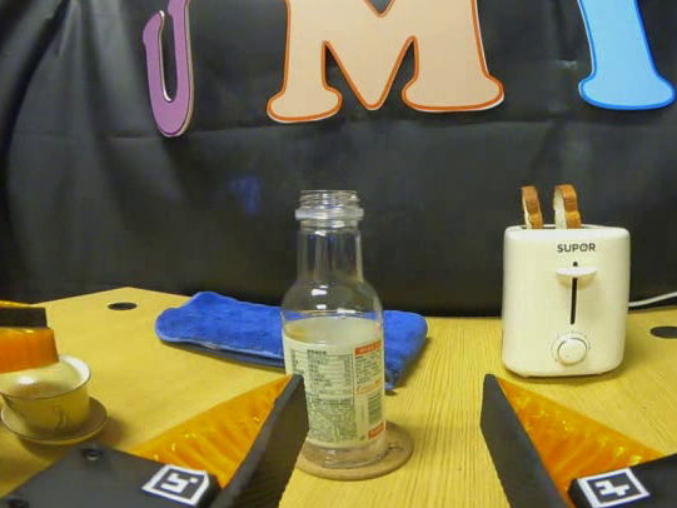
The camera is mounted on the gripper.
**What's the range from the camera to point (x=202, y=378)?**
It's roughly 40.3cm from the lens.

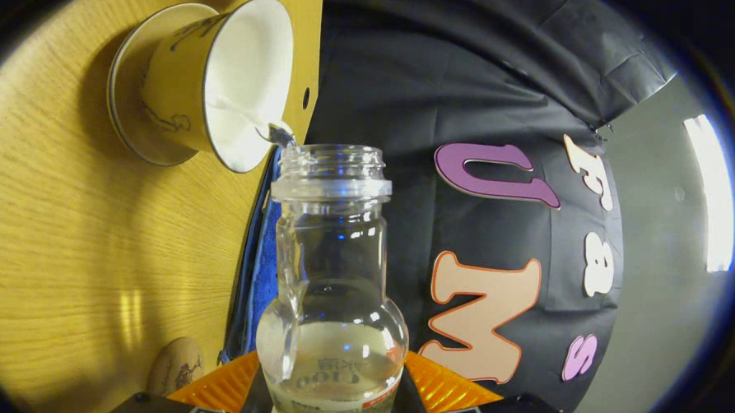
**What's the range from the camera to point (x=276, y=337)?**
It's roughly 8.2cm from the lens.

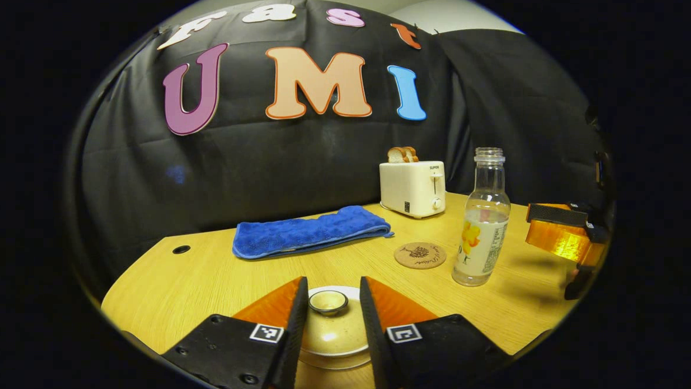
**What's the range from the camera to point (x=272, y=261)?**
It's roughly 30.1cm from the lens.

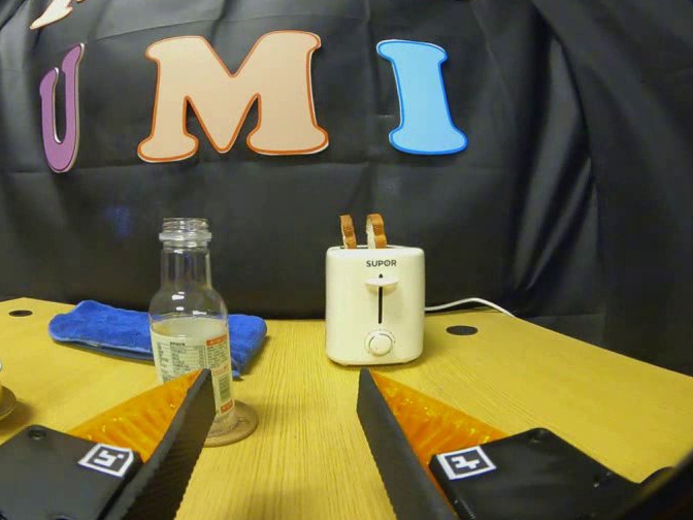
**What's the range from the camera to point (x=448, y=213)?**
It's roughly 63.1cm from the lens.

